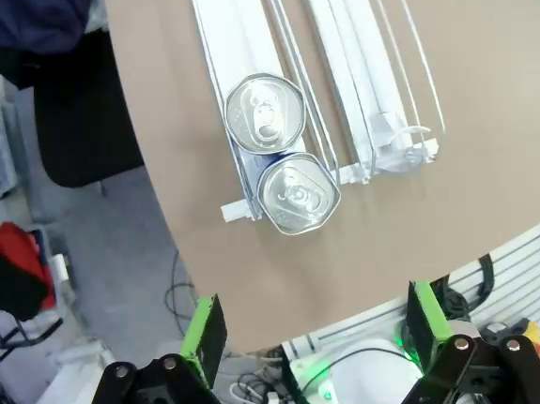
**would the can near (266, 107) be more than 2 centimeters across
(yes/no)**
Yes.

